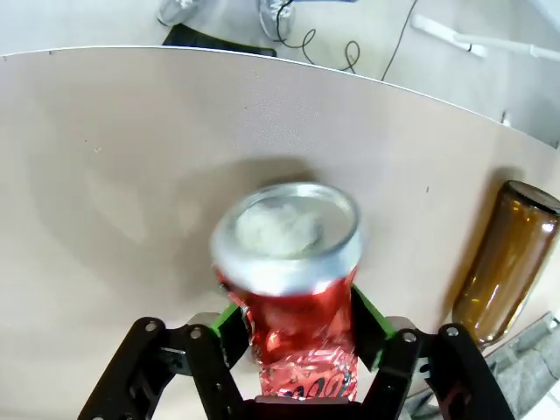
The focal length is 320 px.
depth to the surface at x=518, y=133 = 16 centimeters
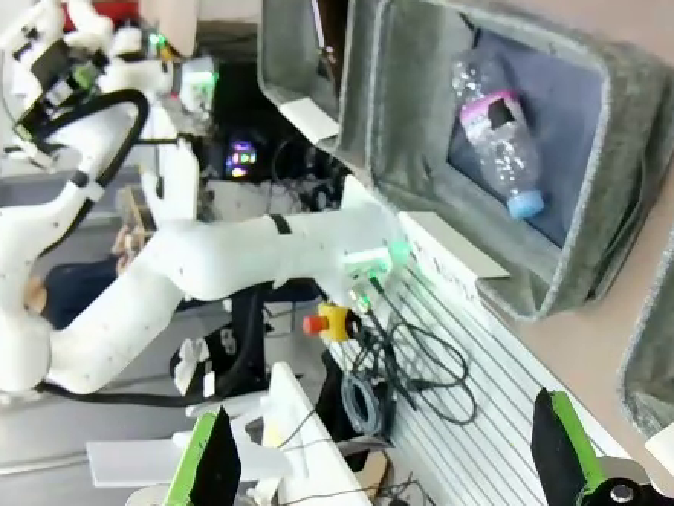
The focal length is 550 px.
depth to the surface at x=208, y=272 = 84 centimeters
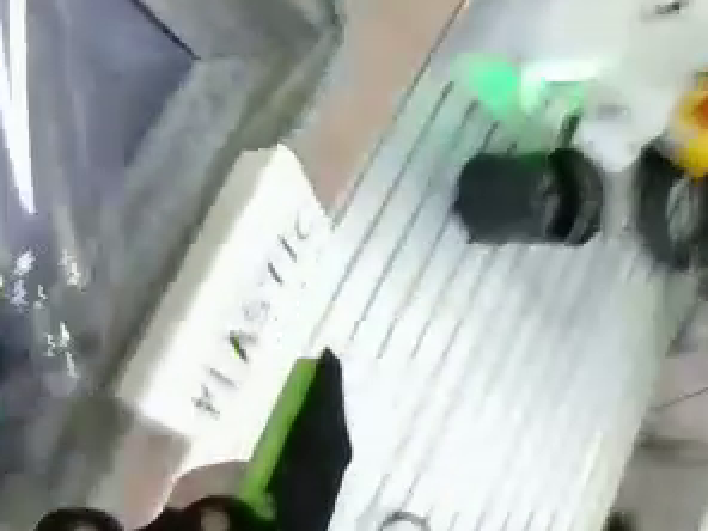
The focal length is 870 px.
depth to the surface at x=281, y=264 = 40 centimeters
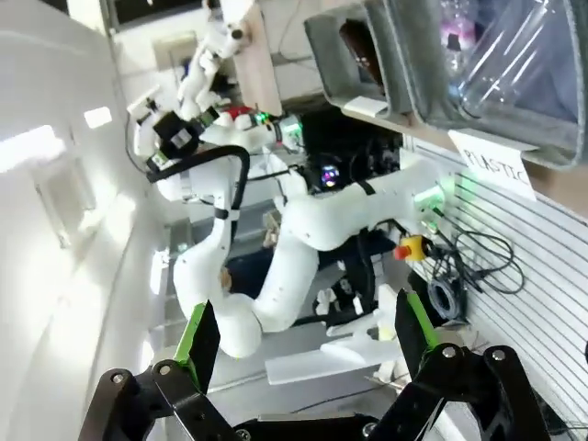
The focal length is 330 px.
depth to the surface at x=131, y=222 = 441 centimeters
